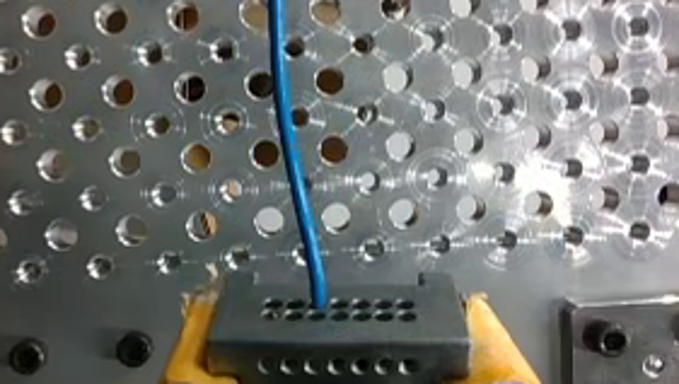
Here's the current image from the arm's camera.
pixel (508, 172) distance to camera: 219 mm
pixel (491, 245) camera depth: 218 mm
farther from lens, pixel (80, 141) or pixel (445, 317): pixel (80, 141)
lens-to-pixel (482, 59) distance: 214 mm
